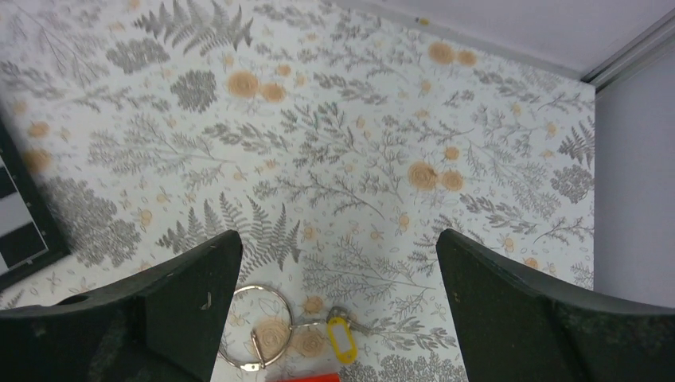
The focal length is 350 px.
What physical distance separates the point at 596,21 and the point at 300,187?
0.471 meters

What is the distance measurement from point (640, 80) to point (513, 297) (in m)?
0.580

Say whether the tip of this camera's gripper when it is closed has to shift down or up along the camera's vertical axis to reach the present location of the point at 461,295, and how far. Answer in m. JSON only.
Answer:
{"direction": "down", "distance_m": 0.018}

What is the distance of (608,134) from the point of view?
0.508m

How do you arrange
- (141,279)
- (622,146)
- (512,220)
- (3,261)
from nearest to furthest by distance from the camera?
(141,279) → (3,261) → (512,220) → (622,146)

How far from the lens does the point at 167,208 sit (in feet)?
1.274

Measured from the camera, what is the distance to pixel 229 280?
135mm

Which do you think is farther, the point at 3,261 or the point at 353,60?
the point at 353,60

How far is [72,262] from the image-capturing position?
0.358m

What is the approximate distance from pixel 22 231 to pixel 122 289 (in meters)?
0.371

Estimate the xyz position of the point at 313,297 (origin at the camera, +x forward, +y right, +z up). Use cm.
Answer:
(38.2, -3.1, -11.3)

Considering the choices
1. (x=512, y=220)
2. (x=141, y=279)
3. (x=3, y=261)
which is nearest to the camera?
(x=141, y=279)

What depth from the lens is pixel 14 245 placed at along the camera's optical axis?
33.7 centimetres

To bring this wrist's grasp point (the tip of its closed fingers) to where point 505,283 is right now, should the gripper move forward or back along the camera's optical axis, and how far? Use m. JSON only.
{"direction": "back", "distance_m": 0.060}

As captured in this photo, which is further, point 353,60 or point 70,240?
point 353,60

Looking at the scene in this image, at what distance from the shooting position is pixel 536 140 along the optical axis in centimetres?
48.8

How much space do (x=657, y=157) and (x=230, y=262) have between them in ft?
1.734

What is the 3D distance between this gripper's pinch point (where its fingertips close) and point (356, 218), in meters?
0.267

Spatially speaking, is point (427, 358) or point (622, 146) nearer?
point (427, 358)

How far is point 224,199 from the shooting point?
40.1cm

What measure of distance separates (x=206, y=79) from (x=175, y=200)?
0.164m

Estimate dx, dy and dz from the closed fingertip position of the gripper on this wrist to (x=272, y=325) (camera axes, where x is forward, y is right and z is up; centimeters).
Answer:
(21.8, -7.2, -12.1)

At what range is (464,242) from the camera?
12.4cm

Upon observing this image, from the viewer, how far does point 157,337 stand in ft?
0.272

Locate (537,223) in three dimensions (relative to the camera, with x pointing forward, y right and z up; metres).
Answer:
(0.448, 0.258, -0.037)

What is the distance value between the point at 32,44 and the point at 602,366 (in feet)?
1.984

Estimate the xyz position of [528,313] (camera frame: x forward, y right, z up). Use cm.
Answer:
(7.8, 4.3, -2.7)
